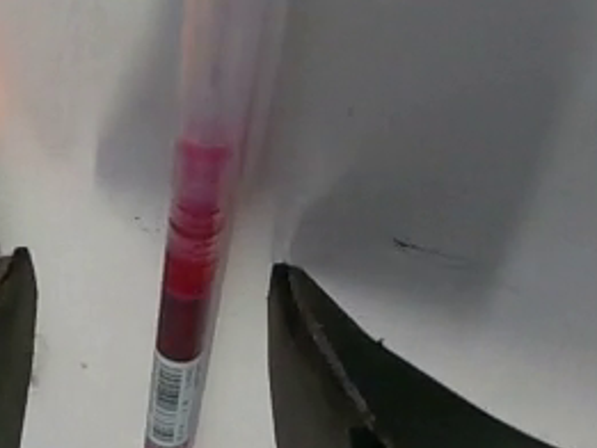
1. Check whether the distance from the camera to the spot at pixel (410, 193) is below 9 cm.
No
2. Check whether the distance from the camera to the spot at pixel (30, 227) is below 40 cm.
Yes
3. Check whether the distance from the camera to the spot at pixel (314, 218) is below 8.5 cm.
No
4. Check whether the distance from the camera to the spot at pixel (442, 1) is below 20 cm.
Yes
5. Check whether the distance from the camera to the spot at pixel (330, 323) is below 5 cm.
No
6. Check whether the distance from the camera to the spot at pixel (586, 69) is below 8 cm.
No
